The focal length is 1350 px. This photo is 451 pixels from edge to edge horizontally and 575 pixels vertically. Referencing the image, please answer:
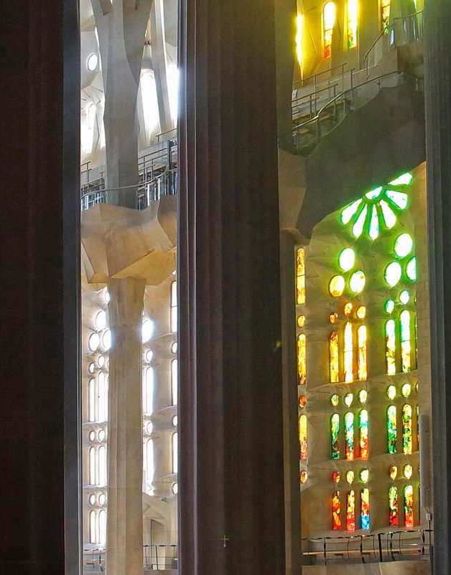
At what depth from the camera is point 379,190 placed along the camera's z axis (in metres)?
34.6

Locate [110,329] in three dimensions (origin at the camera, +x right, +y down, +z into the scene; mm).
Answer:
(-3320, 1229, 38977)

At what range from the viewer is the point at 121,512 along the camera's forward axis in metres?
37.0

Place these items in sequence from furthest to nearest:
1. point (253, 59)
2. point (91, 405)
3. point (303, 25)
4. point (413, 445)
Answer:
point (91, 405)
point (303, 25)
point (413, 445)
point (253, 59)

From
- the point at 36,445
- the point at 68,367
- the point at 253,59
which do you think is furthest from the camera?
the point at 68,367

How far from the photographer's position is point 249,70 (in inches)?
743

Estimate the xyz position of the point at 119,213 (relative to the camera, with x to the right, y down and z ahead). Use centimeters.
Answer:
(-283, -196, 3598)

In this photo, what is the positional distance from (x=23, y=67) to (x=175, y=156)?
3583cm

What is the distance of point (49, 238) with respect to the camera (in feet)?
28.2

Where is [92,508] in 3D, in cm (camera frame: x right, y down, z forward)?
(-474, 791, 4790)

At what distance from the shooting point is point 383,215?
3477 cm

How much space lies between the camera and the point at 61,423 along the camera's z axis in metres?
8.50

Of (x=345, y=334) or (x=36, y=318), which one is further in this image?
(x=345, y=334)

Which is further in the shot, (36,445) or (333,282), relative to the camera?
(333,282)

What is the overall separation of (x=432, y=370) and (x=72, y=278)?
9906mm

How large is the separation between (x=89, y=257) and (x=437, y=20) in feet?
68.2

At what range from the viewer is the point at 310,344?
36202 mm

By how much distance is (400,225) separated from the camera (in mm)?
34569

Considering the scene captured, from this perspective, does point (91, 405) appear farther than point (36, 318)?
Yes

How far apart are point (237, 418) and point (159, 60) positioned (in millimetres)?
27484

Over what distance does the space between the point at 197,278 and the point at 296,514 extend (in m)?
11.3

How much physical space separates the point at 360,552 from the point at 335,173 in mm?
9453

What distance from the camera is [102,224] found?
36.2m
